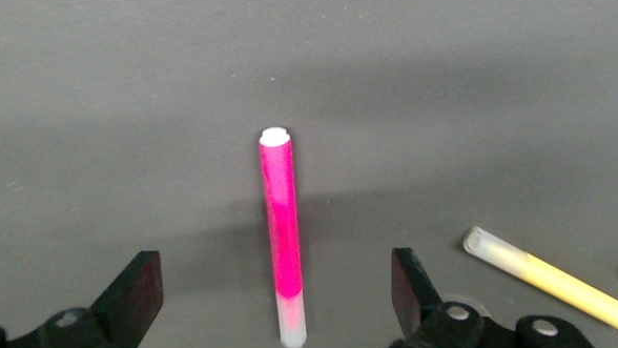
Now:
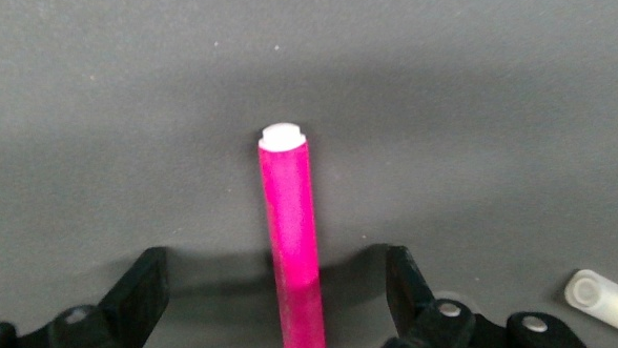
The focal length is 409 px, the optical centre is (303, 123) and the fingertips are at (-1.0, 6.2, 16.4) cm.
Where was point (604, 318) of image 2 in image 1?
[485, 258]
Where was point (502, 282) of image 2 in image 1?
[422, 235]
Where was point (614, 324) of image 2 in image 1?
[491, 262]
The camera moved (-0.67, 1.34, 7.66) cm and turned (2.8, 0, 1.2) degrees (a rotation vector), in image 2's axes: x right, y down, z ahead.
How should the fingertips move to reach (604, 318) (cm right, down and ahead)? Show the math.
In image 1: (485, 258)
Lens distortion: small
With the camera's turn undone = (485, 258) rotated by (-2.8, 0, -1.2) degrees = (491, 277)
Shift in x = 491 - 604 = -113 px
Pixels from centre = 491 - 303 = 188 px
Depth = (focal length · move right - pixels from centre · move ahead) / shift = (409 · (-0.67) - 188 · 7.66) / (-113) = (-274.03 - 1440.08) / (-113) = -1714.11 / (-113) = 15.2 cm
Right of the camera = (x - centre x) · depth / focal length = (604 - 303) · 15.2 / 409 = 11.2 cm
Down from the camera = (y - centre y) · depth / focal length = (318 - 123) · 15.2 / 409 = 7.2 cm
Offset = (right, down, depth) - fingertips = (11.2, 7.2, 15.2) - (-1.0, 6.2, 16.4) = (12.2, 1.0, -1.2) cm
Between the fingers? no
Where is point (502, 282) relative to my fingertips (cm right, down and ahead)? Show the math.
In image 1: (422, 235)
Lens distortion: small
With the camera's turn undone = (422, 235) rotated by (-2.8, 0, -1.2) degrees = (426, 254)
Shift in x = 426 - 502 = -76 px
Pixels from centre = 426 - 303 = 123 px
Depth = (focal length · move right - pixels from centre · move ahead) / shift = (409 · (-0.67) - 123 · 7.66) / (-76) = (-274.03 - 942.18) / (-76) = -1216.21 / (-76) = 16.0 cm
Right of the camera = (x - centre x) · depth / focal length = (502 - 303) · 16.0 / 409 = 7.8 cm
Down from the camera = (y - centre y) · depth / focal length = (282 - 123) · 16.0 / 409 = 6.2 cm
Offset = (right, down, depth) - fingertips = (7.8, 6.2, 16.0) - (-1.0, 6.2, 16.4) = (8.8, 0.0, -0.4) cm
Between the fingers? no
